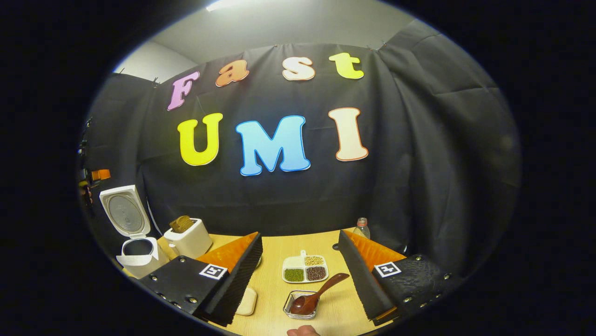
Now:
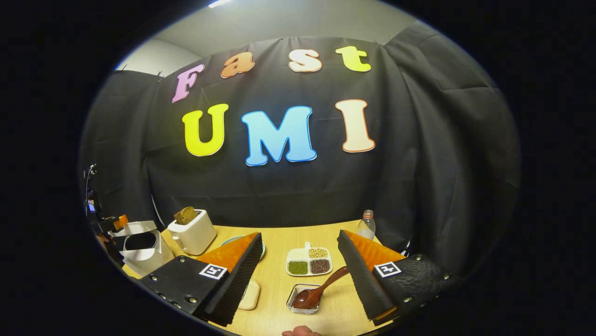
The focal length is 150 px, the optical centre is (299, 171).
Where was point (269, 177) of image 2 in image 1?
[264, 186]
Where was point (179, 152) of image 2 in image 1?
[175, 161]
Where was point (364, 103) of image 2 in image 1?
[357, 111]
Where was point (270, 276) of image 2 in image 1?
[267, 283]
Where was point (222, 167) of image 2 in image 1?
[217, 176]
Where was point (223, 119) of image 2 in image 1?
[217, 129]
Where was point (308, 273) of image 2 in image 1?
[304, 280]
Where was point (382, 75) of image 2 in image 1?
[374, 81]
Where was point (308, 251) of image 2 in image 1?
[304, 259]
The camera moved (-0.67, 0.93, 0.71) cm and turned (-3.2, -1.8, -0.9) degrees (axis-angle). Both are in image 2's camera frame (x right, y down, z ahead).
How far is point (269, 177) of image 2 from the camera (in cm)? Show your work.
Same point in image 1: (264, 186)
Lens distortion: small
Without the rotation = (264, 186) rotated by (3.2, 1.8, 0.9) degrees = (269, 177)
Disparity in x = 269 - 269 = 0 px, too small to triangulate
Depth ~ 72.8 cm
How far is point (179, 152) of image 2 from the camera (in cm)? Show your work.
Same point in image 1: (175, 161)
Lens distortion: too large to triangulate
Depth ~ 68.0 cm
